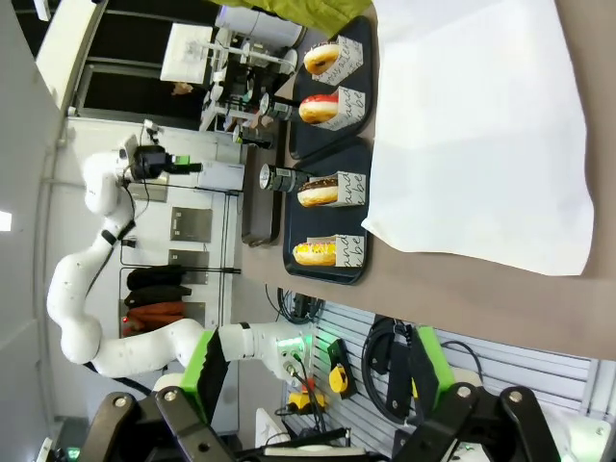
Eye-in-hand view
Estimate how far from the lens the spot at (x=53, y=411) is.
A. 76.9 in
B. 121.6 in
B.

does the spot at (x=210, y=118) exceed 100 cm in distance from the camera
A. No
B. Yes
B.

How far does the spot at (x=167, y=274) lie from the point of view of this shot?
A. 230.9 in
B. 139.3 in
B.

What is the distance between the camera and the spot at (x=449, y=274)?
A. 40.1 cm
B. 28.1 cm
A.

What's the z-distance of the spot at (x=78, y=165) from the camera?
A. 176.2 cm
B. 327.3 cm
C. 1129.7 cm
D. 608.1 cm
B.

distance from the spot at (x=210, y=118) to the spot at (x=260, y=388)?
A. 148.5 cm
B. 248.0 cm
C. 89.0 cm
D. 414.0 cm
B.

